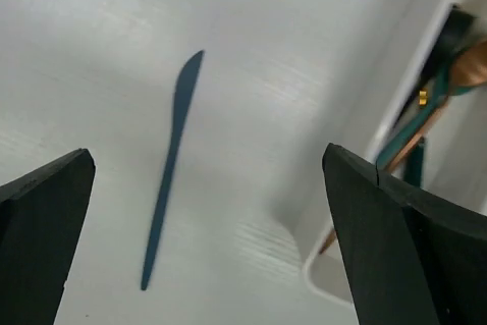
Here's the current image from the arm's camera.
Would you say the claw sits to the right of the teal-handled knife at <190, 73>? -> yes
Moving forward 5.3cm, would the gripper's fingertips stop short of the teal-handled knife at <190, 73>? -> yes
